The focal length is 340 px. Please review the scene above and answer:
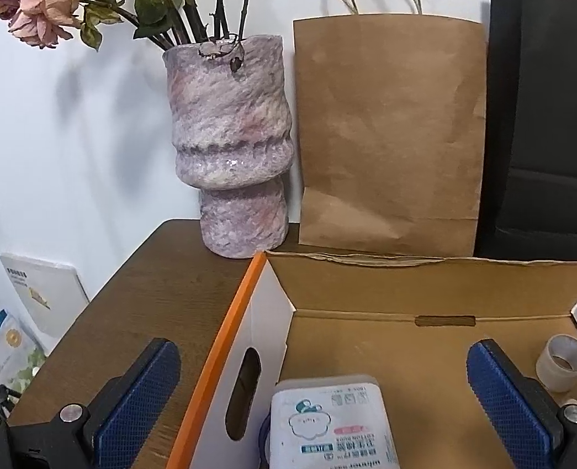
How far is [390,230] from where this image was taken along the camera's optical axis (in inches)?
14.00

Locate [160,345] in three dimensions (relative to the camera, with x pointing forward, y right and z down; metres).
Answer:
(0.097, -0.041, 0.034)

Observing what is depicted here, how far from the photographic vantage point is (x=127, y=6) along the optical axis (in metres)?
0.275

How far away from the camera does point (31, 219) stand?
0.632m

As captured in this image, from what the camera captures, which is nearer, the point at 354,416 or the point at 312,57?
the point at 354,416

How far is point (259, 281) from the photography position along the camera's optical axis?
0.250 meters

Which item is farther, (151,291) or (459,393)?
(151,291)

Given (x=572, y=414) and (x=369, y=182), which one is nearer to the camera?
(x=572, y=414)

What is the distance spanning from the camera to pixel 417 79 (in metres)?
0.289

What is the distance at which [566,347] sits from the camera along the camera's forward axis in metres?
0.203

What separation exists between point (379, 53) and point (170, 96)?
20.8 cm

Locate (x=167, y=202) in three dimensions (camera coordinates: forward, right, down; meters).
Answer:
(0.507, -0.189, -0.050)

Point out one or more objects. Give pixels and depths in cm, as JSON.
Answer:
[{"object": "brown paper bag", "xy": [388, 134], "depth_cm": 32.1}, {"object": "translucent cotton-swab box", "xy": [333, 449], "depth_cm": 13.6}]

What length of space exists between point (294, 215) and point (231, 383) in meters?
0.282

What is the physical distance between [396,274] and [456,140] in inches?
6.14

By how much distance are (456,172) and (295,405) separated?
10.77 inches

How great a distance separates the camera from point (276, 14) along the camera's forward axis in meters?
0.337

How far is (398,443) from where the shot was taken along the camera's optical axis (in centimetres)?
18.4
